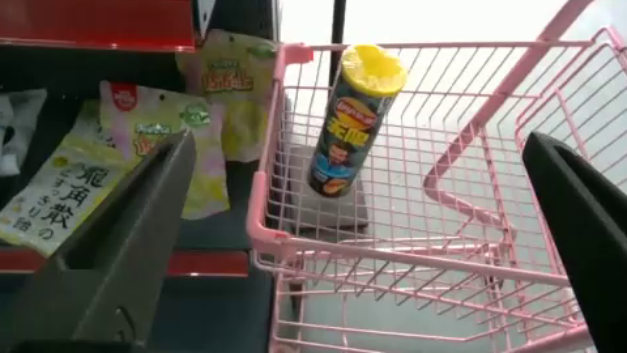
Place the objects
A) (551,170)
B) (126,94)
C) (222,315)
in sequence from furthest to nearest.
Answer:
(222,315)
(126,94)
(551,170)

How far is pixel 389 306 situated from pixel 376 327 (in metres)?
0.064

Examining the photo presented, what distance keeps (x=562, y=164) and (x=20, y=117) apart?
83.5 centimetres

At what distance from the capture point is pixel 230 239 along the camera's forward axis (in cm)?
64.1

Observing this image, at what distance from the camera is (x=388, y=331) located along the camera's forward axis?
3.544 ft

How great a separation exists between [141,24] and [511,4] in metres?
2.182

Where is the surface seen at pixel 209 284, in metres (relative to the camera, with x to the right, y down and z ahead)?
(-0.238, 0.248, 1.002)

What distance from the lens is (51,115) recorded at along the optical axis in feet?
2.501

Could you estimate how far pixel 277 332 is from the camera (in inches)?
37.50

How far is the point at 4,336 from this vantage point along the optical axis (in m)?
0.062

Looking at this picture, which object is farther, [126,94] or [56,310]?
[126,94]

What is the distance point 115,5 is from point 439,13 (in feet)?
6.371

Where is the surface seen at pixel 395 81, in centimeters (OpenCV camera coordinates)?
(8.2, -9.5, 42.5)

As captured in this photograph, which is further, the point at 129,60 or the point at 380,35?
the point at 380,35

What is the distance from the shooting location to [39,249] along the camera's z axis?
23.79 inches

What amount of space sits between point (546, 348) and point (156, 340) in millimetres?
768

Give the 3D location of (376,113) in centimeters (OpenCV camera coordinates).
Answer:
(6.6, -6.6, 44.4)

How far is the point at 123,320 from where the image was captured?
7.7 centimetres

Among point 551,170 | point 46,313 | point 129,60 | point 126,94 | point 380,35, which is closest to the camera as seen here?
point 46,313

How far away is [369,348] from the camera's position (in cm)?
105.1

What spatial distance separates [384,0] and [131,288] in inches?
84.70

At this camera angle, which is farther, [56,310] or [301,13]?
[301,13]

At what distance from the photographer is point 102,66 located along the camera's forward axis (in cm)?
72.2
